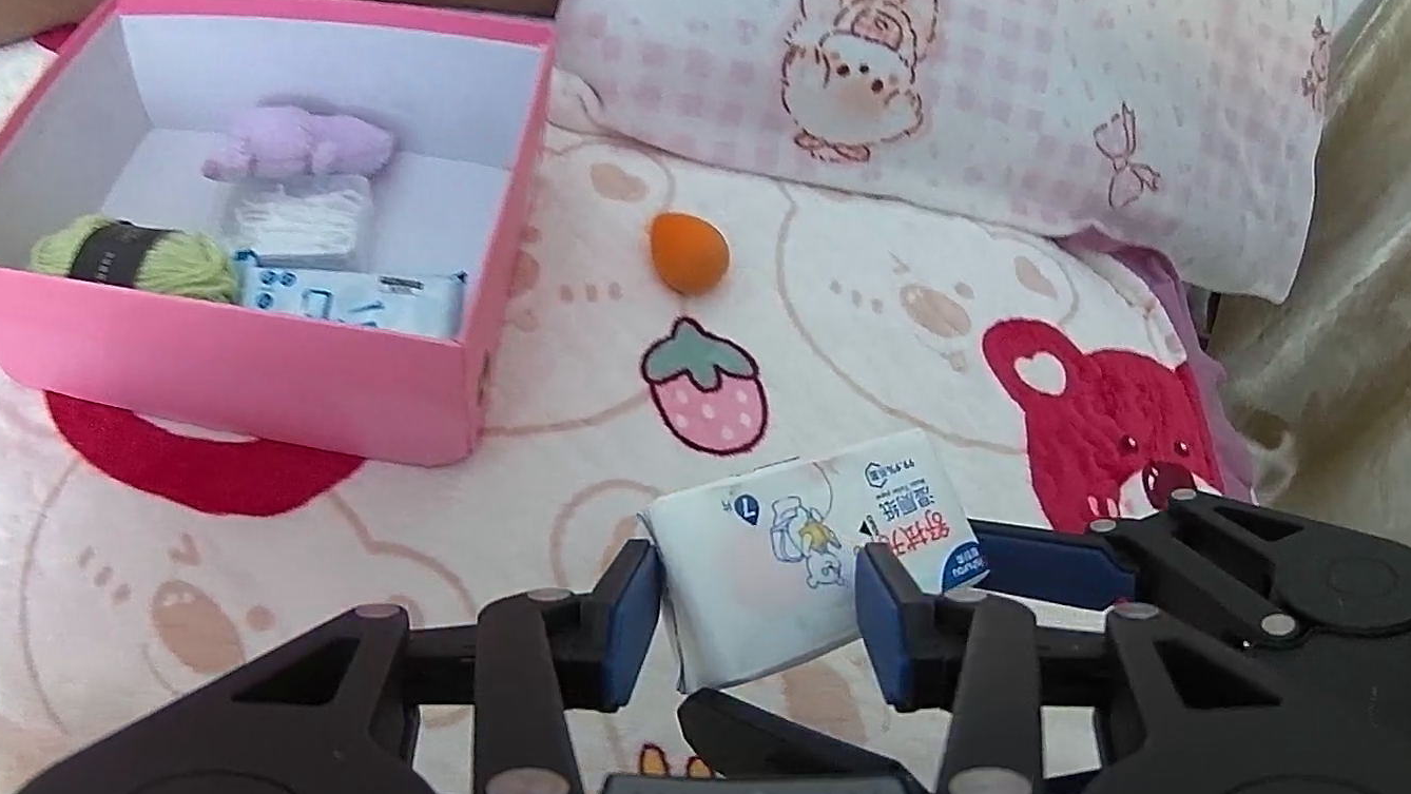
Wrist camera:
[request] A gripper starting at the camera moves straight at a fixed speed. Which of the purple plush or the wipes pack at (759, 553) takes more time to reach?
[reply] the purple plush
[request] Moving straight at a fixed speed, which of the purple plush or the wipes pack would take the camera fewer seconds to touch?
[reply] the wipes pack
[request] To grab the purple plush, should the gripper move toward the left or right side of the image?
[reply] left
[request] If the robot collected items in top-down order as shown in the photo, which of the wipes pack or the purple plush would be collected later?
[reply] the wipes pack
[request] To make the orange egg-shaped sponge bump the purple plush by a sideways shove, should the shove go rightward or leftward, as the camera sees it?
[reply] leftward
